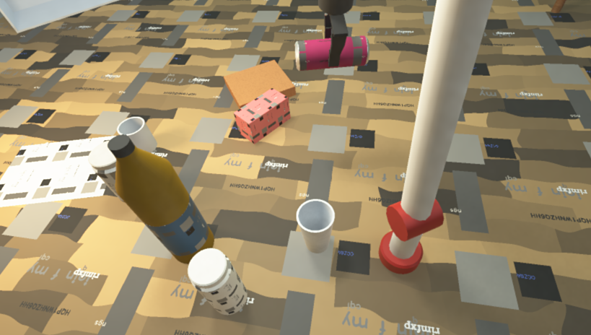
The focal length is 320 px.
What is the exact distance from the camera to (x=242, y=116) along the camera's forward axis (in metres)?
0.815

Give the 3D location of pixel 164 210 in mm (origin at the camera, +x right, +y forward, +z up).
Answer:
(-207, 510, -68)

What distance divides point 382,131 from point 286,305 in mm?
498

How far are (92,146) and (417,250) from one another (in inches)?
34.40

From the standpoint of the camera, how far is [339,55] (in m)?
0.568

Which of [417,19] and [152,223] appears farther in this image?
[417,19]

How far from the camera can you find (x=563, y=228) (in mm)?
633

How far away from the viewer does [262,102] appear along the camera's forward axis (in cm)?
84.3

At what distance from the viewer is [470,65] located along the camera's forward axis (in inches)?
12.18

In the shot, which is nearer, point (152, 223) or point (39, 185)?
point (152, 223)

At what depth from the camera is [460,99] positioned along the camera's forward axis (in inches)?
13.18

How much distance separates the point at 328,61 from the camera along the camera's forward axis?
58.4 cm

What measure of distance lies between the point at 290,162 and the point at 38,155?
0.702m

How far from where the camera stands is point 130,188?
46.7cm

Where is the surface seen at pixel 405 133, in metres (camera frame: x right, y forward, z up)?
(0.285, 0.833, 0.089)

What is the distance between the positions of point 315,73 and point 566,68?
0.738m

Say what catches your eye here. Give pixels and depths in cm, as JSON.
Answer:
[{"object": "mug", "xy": [139, 136], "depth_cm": 81.7}, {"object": "cup", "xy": [316, 221], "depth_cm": 64.2}, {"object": "box", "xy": [263, 115], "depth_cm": 81.7}]

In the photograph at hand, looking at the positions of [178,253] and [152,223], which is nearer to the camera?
[152,223]
